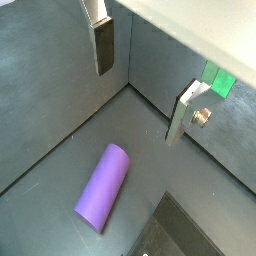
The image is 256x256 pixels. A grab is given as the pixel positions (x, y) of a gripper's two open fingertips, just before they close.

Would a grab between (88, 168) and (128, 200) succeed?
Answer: Yes

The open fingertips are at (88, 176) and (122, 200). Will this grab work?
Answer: Yes

